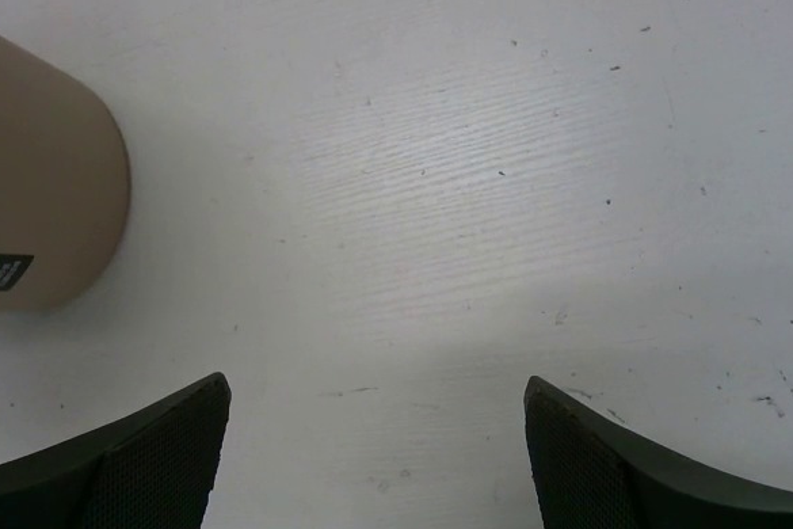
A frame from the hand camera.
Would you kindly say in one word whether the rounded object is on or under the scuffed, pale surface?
On
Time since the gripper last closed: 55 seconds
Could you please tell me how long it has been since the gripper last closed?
It has been 55 seconds since the gripper last closed.
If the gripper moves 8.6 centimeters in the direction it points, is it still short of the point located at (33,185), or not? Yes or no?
yes
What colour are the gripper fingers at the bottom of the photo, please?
Black
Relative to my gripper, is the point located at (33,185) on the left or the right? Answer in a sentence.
Aligning the TCP with the point located at (33,185) requires a shift to the left.
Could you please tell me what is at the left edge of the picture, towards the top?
It is a smooth, rounded tan object, only partly in view, with a small dark label.
